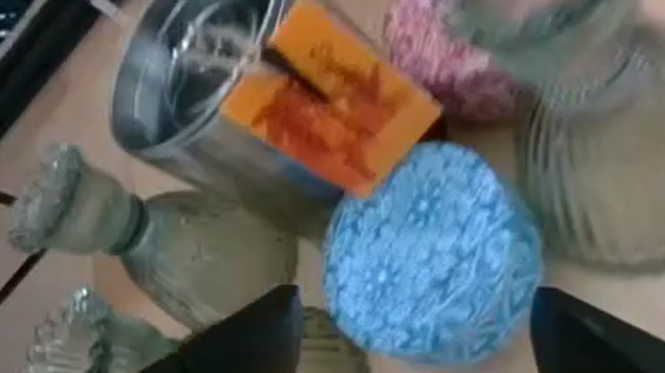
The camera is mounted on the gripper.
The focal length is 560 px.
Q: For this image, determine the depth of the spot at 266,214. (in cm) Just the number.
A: 20.7
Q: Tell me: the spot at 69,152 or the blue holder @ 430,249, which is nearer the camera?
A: blue holder @ 430,249
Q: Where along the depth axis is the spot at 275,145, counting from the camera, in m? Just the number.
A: 0.151
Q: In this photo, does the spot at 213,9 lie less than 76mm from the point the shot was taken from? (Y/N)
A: N
